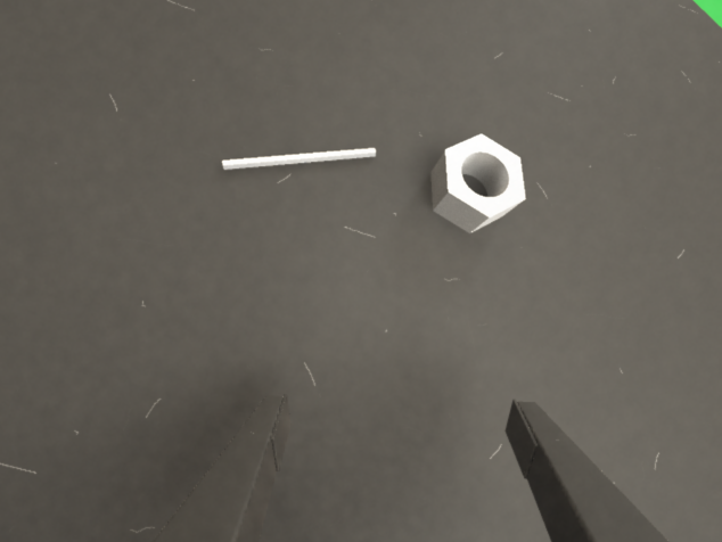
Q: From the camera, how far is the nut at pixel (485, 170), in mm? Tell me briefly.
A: The distance between the lens and the nut at pixel (485, 170) is 182mm.
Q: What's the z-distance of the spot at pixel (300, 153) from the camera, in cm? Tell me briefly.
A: From where the picture was taken, the spot at pixel (300, 153) is about 17.7cm away.
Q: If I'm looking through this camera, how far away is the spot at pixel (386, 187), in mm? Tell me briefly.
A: In camera coordinates, the spot at pixel (386, 187) has a depth of 180mm.
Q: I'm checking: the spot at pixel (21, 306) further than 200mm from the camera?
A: no
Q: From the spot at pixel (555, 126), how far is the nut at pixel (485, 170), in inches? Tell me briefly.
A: As the crow flies, the spot at pixel (555, 126) to the nut at pixel (485, 170) is 2.7in.
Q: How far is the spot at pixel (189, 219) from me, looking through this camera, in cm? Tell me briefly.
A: The spot at pixel (189, 219) appears at a camera distance of 15.9cm.
